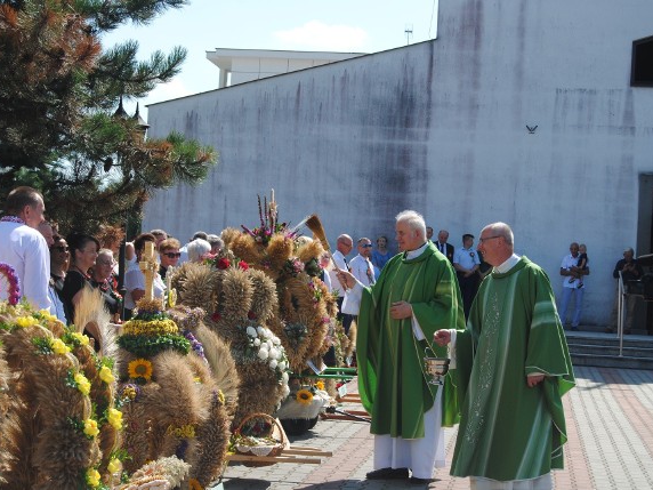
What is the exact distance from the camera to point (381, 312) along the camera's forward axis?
1005 cm

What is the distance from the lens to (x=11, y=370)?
5.65 m

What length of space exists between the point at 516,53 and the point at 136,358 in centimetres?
2093

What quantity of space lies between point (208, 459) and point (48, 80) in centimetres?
490

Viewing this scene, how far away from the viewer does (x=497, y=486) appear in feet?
25.6

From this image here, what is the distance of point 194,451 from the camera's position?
7347mm

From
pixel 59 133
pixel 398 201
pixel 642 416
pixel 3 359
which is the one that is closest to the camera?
pixel 3 359

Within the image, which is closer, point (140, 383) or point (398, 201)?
point (140, 383)

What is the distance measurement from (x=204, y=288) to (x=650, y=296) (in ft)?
16.9

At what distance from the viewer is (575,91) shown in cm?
2659

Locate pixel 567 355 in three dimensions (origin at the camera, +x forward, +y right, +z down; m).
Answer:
(7.87, 1.66, 0.76)

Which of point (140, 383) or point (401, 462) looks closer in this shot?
point (140, 383)

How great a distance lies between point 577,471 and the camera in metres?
10.4

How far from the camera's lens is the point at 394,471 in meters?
9.58

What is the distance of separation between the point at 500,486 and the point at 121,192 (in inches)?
230

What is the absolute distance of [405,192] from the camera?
26.6 meters

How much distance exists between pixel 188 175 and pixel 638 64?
17.5 m

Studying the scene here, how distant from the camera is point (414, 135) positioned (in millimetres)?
26664

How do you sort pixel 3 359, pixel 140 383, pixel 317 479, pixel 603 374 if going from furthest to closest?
pixel 603 374, pixel 317 479, pixel 140 383, pixel 3 359

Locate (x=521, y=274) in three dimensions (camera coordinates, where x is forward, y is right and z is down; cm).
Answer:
(800, 136, 21)

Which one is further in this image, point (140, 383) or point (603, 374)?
point (603, 374)

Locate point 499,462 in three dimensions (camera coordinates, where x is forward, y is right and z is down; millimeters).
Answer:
(7706, 1163, 1459)

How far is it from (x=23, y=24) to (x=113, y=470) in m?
5.77
